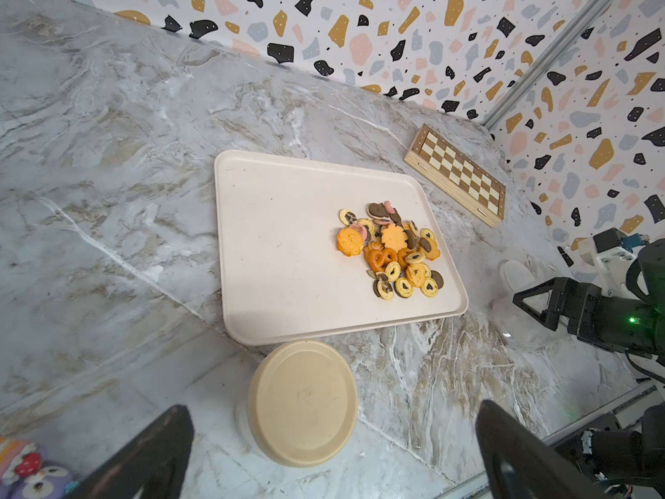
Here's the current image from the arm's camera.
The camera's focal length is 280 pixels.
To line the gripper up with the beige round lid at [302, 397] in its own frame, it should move 0.9 inches to the left and 3.5 inches down.
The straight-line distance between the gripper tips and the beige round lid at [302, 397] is 4.7 inches.
